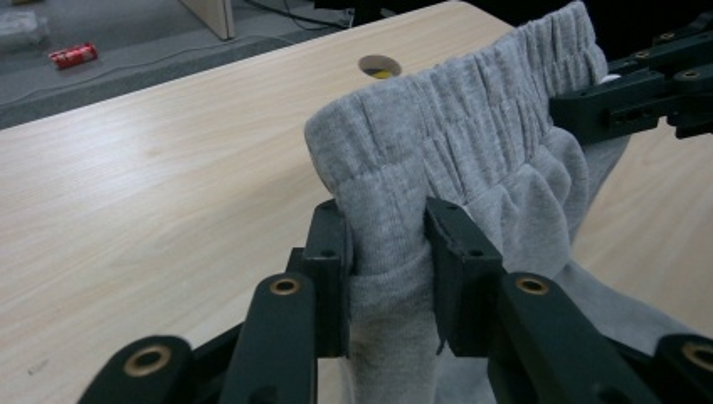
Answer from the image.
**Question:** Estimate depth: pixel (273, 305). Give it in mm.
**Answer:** ~62 millimetres

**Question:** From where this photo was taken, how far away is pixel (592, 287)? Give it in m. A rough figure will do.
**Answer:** ~0.27 metres

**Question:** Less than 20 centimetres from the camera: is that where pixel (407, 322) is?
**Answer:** yes

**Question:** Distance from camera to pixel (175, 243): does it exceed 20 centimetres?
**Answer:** yes

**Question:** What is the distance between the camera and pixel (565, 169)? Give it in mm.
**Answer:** ~158 millimetres

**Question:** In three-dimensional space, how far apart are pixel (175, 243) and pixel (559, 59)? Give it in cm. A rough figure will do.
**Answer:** ~24 centimetres

